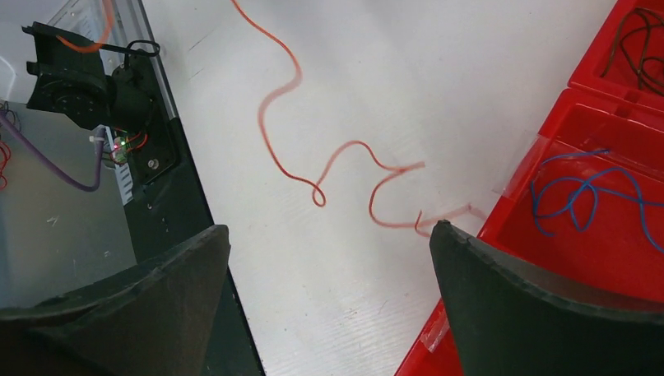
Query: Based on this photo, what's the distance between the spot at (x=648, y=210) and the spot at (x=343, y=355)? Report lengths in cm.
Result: 27.9cm
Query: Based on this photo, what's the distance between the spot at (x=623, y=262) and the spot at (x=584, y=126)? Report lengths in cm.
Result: 11.0cm
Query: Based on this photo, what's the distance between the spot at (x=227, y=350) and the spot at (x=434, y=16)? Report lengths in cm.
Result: 41.7cm
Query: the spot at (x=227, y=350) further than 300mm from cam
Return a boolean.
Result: true
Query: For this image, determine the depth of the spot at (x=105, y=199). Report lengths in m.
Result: 0.512m
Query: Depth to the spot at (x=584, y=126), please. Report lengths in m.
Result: 0.242m
